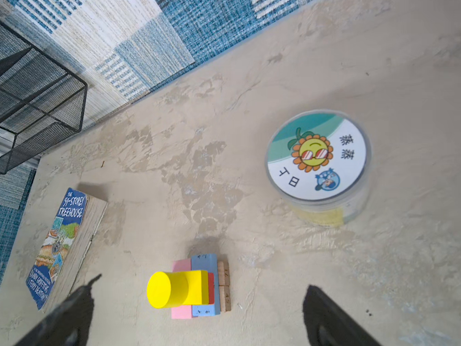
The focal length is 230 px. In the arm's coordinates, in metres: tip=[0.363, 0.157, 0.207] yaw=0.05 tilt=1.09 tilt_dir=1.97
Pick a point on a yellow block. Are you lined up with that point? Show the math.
Yellow block: pixel (199, 285)
Where the gripper would land if lowered straight down: (297, 307)
Gap right in the picture: about -0.080 m
Gap up in the picture: about 0.019 m
Picture right, in the arm's axes = (cos(yaw), sin(yaw)) = (cos(0.05), sin(0.05)) = (0.999, 0.050)
Picture up, in the arm's axes = (-sin(yaw), cos(yaw)) = (-0.050, 0.999)
Move = gap right * picture right + gap up * picture up = -0.080 * (0.999, 0.050) + 0.019 * (-0.050, 0.999) = (-0.081, 0.015) m
New position = tip + move = (0.363, 0.157) + (-0.081, 0.015) = (0.282, 0.172) m
Distance to move = sqrt((-0.081)^2 + 0.015^2) = 0.082 m
Lined up (within 0.02 m)? 0.082 >= 0.02, so no
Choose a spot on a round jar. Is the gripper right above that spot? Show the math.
Round jar: pixel (318, 159)
Where the gripper would land if lowered straight down: (297, 307)
Gap right in the picture: about 0.056 m
Gap up in the picture: about 0.098 m
Picture right, in the arm's axes = (cos(yaw), sin(yaw)) = (cos(0.05), sin(0.05)) = (0.999, 0.050)
Picture up, in the arm's axes = (-sin(yaw), cos(yaw)) = (-0.050, 0.999)
Move = gap right * picture right + gap up * picture up = 0.056 * (0.999, 0.050) + 0.098 * (-0.050, 0.999) = (0.051, 0.101) m
New position = tip + move = (0.363, 0.157) + (0.051, 0.101) = (0.414, 0.258) m
Distance to move = sqrt(0.051^2 + 0.101^2) = 0.113 m
Lined up (within 0.02 m)? 0.113 >= 0.02, so no
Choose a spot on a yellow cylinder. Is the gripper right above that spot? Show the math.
Yellow cylinder: pixel (162, 289)
Where the gripper would land if lowered straight down: (297, 307)
Gap right in the picture: about -0.101 m
Gap up in the picture: about 0.014 m
Picture right, in the arm's axes = (cos(yaw), sin(yaw)) = (cos(0.05), sin(0.05)) = (0.999, 0.050)
Picture up, in the arm's axes = (-sin(yaw), cos(yaw)) = (-0.050, 0.999)
Move = gap right * picture right + gap up * picture up = -0.101 * (0.999, 0.050) + 0.014 * (-0.050, 0.999) = (-0.102, 0.009) m
New position = tip + move = (0.363, 0.157) + (-0.102, 0.009) = (0.261, 0.166) m
Distance to move = sqrt((-0.102)^2 + 0.009^2) = 0.102 m
Lined up (within 0.02 m)? 0.102 >= 0.02, so no
